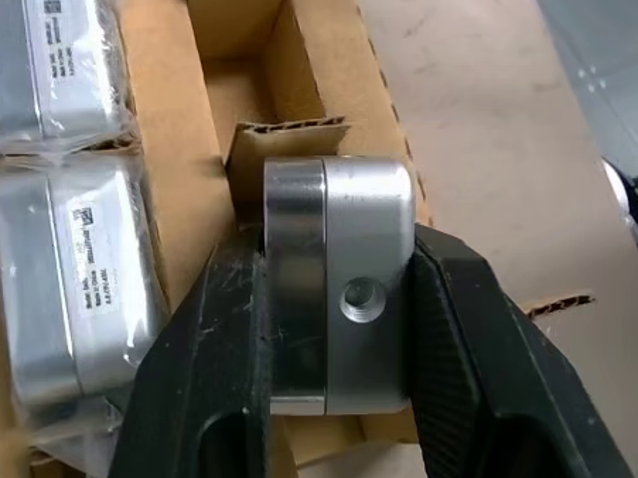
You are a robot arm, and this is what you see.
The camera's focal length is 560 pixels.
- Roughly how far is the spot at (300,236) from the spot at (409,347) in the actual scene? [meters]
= 0.023
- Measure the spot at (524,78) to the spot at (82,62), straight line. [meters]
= 0.169
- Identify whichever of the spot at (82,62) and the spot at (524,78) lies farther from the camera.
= spot at (524,78)
